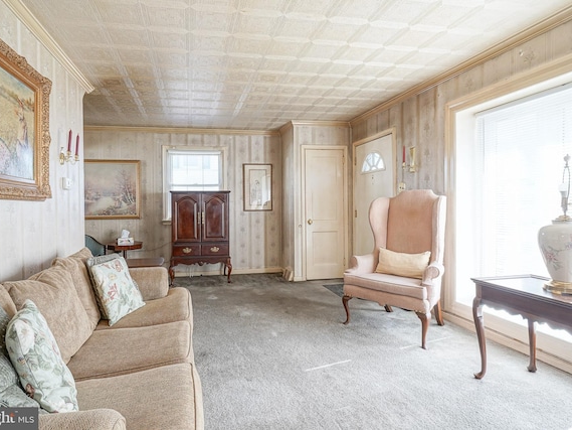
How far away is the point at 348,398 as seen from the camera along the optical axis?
2.09m

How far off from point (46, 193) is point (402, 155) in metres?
3.54

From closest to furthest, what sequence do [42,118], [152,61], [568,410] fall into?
[568,410]
[42,118]
[152,61]

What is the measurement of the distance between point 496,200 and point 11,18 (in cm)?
393

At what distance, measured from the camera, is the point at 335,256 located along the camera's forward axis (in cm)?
562

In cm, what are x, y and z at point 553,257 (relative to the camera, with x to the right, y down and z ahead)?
(145, 23, 187)

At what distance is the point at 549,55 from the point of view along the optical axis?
246cm

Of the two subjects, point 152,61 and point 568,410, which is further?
point 152,61

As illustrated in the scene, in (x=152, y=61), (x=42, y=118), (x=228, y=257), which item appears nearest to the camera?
(x=42, y=118)

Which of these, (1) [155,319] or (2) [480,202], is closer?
(1) [155,319]

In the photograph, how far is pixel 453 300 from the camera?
3433 millimetres

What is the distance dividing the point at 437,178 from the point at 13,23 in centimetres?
364

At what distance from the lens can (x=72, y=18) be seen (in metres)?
2.39

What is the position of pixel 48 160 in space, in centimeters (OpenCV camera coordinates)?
(-176, -40, 261)

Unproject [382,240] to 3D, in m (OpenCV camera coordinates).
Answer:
(1.06, 0.28, 3.83)

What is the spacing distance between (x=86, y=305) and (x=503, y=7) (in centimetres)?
326

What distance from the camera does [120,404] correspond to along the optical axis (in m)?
1.27

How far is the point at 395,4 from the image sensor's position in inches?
89.0

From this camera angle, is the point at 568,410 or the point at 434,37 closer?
the point at 568,410

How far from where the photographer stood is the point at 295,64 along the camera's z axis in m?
3.26

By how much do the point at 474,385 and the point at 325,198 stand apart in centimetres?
364

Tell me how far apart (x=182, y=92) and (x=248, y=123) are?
1.67 meters

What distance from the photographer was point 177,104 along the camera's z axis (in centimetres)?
443
